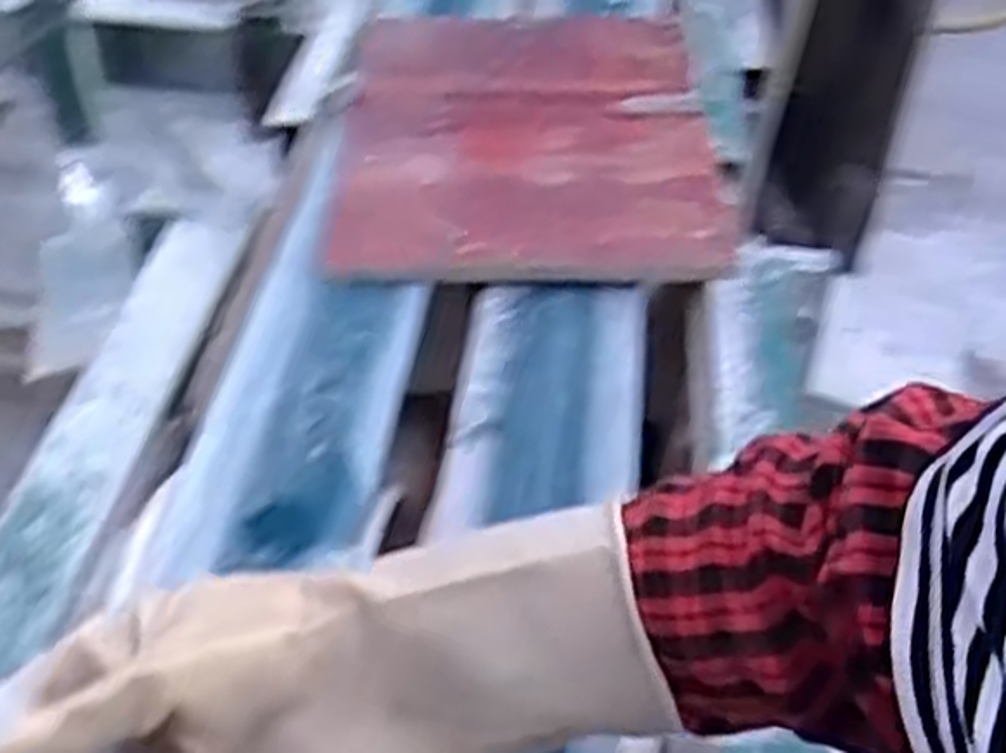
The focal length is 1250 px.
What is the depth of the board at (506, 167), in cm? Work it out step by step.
Edges: (328, 209), (739, 209)
Real size: about 34.0 cm
Size in the image = 739 - 328 = 411 px
Distance = focal length * real size / size in the image = 1250 * 34.0 / 411 = 103.4 cm
